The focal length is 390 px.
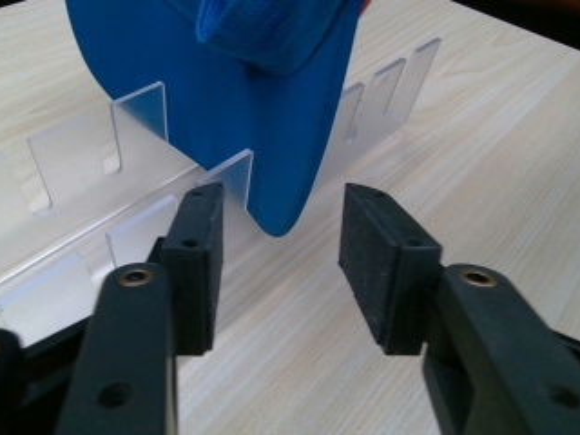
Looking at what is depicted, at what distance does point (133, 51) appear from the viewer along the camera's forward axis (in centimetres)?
19.3

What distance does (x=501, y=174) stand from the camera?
27.4cm

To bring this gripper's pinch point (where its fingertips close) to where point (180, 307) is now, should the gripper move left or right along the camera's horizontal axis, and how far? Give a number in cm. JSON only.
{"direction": "left", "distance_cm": 2.3}

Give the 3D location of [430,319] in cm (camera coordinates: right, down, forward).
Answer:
(2.8, 2.1, 8.3)

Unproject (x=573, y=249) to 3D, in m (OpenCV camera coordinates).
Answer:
(0.164, 0.018, 0.242)

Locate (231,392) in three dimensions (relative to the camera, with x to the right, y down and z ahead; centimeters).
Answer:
(-2.6, 7.6, 16.9)

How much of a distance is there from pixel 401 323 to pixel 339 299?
0.387 feet

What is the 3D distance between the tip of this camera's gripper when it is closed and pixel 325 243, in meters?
0.114

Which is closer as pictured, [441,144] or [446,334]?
[446,334]

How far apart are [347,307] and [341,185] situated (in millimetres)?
83

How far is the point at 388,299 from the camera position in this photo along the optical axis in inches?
3.35

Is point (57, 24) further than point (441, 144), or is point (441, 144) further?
point (57, 24)

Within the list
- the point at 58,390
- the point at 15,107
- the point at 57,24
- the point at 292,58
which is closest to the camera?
the point at 58,390

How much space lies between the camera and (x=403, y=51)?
361 millimetres

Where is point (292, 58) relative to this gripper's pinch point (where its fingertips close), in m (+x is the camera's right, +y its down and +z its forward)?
(0.000, -0.056, 0.021)

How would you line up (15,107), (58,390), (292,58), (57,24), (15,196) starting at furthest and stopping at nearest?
(57,24)
(15,107)
(15,196)
(292,58)
(58,390)

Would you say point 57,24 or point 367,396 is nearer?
point 367,396

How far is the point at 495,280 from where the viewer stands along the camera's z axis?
0.077m

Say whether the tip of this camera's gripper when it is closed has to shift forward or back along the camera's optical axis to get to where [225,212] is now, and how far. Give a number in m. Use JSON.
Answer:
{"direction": "forward", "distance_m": 0.070}

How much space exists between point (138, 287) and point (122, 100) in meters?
0.135

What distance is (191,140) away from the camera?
0.206m

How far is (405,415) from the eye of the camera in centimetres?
17.3

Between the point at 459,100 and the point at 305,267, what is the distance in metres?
0.205

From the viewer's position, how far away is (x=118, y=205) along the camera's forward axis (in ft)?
0.709

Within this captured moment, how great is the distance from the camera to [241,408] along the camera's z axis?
0.165m

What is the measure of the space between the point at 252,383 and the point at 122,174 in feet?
0.409
